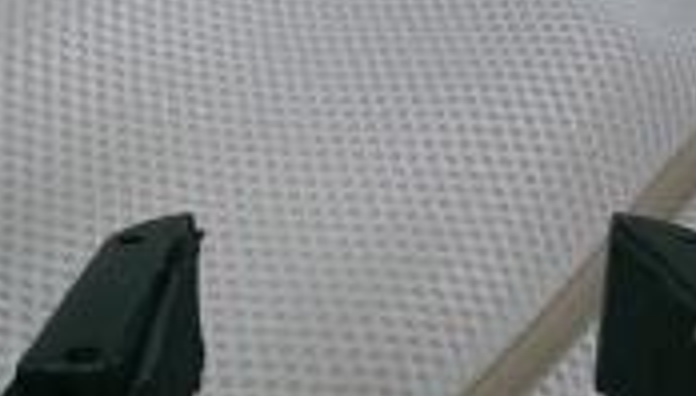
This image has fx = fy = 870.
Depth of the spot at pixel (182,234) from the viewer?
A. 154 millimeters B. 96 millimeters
B. 96 millimeters
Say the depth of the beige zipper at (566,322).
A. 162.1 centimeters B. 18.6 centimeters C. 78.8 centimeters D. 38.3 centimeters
B. 18.6 centimeters
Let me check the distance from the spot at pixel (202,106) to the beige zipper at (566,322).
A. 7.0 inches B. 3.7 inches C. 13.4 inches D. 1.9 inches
B. 3.7 inches
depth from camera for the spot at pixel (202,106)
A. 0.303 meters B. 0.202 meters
B. 0.202 meters
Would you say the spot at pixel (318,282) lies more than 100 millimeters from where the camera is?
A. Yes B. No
A. Yes
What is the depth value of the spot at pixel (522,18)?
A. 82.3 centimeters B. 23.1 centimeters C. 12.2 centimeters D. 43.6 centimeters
B. 23.1 centimeters
